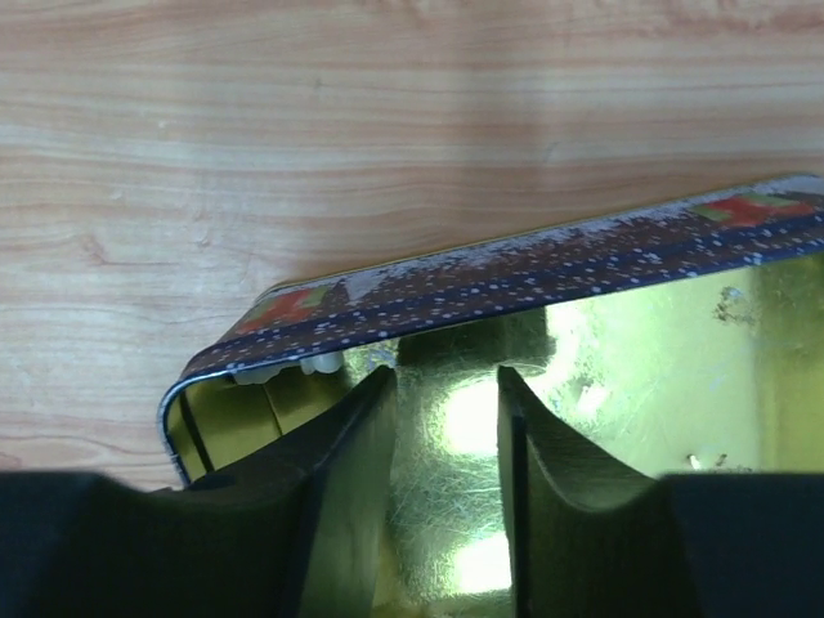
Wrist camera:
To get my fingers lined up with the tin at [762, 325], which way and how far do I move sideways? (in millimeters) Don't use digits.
Right ninety-one millimetres.
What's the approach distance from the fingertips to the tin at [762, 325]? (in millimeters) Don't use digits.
Eighteen millimetres.
